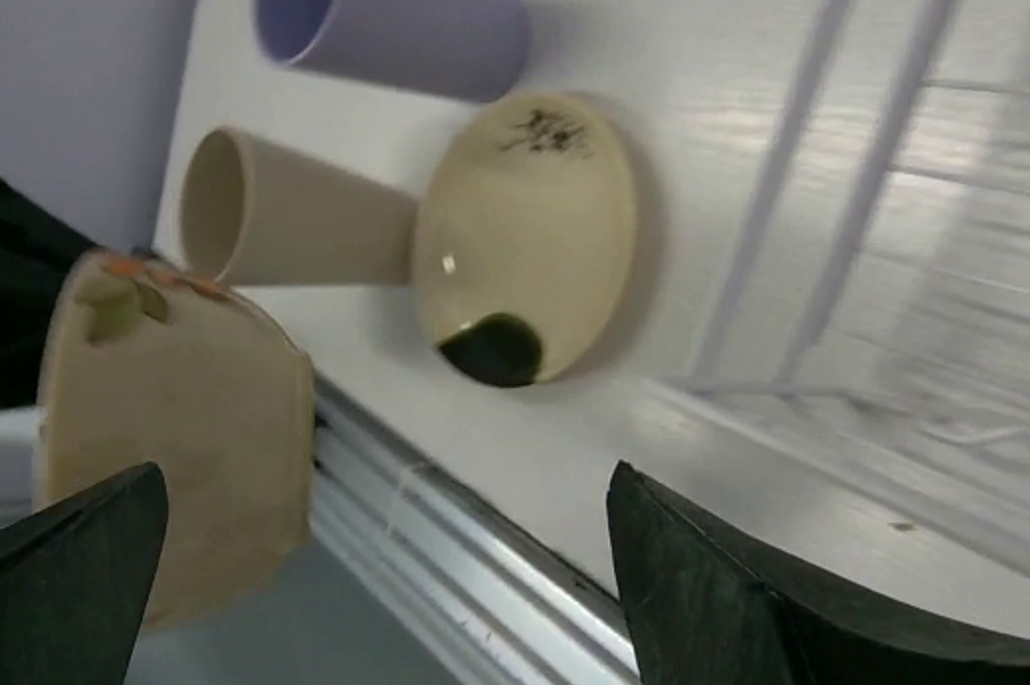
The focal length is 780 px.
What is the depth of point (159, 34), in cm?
76.1
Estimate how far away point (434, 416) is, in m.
0.471
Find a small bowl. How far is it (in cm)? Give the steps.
Location: (525, 234)
Opposite edges: (524, 94), (524, 385)
Apparent size = 385 - 94 = 291 px
Actual size ~ 15.1 cm
Depth = focal length * actual size / apparent size = 780 * 15.1 / 291 = 40.5 cm
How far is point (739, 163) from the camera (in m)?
0.327
